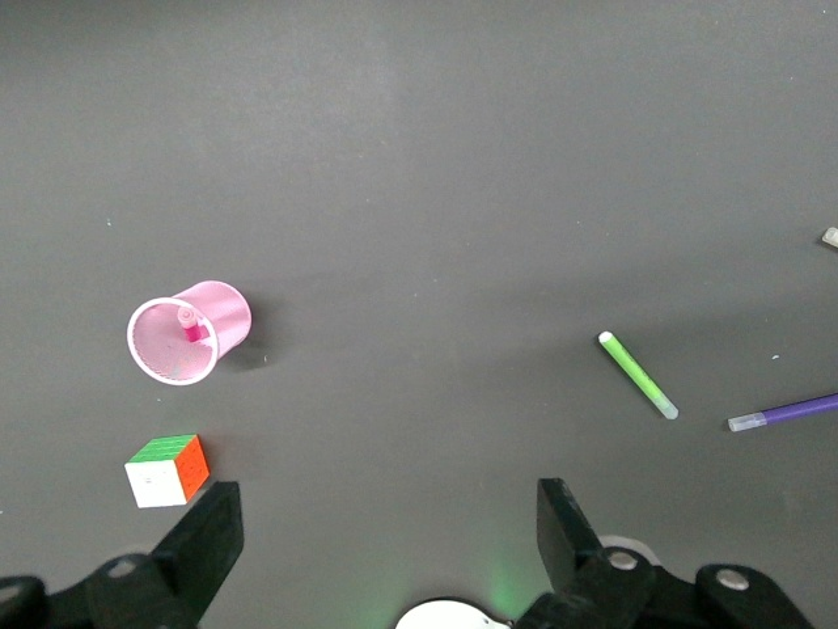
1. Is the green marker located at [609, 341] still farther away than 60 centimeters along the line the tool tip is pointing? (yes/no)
No
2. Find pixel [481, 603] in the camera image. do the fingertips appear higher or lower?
Higher
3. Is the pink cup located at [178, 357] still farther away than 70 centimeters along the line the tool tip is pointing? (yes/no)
No
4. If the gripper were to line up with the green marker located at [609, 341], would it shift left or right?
Right
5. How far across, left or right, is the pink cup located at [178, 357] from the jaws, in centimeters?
Left 24.8 centimeters
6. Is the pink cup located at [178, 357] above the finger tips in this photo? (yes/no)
Yes
